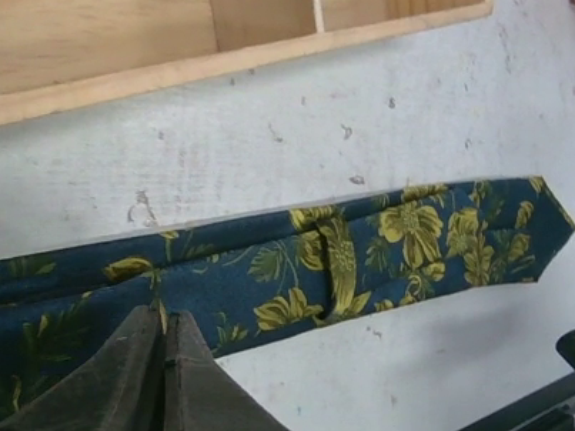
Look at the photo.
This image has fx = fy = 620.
The actual distance between the spot at x=100, y=207 and the spot at x=424, y=150 is close to twenty centimetres.
The distance between the lens and the spot at x=121, y=350 is eleven centimetres.
From the lens, the spot at x=100, y=207 is about twenty centimetres away.
